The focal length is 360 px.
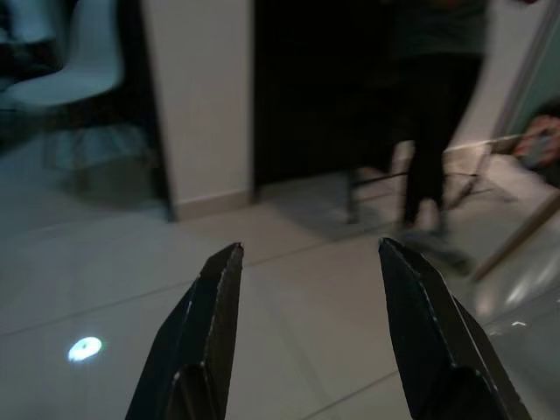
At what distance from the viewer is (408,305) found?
0.084 meters

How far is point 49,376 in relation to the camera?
886mm

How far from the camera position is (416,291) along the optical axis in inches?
3.20

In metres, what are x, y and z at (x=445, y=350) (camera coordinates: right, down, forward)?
(0.030, 0.026, 0.067)

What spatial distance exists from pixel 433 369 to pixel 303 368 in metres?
0.932

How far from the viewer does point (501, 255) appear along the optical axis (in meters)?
1.140

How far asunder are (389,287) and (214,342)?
5.3 centimetres

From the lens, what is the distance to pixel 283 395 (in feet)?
2.879

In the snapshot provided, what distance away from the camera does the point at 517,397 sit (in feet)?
0.230

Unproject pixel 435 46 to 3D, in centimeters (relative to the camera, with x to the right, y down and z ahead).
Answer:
(40.5, -43.7, 97.6)

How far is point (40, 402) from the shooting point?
847mm

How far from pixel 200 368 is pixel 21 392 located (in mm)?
1066

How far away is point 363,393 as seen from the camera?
2.909 ft

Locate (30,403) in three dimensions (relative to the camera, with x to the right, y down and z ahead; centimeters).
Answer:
(-58.4, 44.6, 84.4)

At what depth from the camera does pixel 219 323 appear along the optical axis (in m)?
0.085
